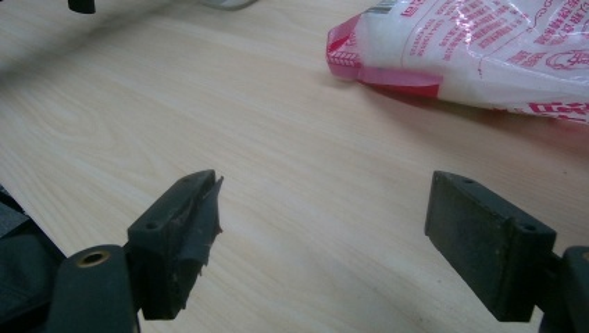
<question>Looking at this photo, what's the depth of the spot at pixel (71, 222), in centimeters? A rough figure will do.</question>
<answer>18 centimeters.</answer>
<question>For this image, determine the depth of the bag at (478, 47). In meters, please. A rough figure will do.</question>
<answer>0.14 meters.</answer>
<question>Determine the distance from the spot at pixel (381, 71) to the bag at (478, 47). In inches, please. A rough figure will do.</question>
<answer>2 inches.</answer>
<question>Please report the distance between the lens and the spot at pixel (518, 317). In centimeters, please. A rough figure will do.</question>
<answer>7 centimeters.</answer>
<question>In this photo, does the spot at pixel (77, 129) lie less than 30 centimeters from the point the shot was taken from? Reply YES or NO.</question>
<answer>YES.</answer>
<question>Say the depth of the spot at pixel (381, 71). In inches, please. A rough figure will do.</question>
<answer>7 inches.</answer>
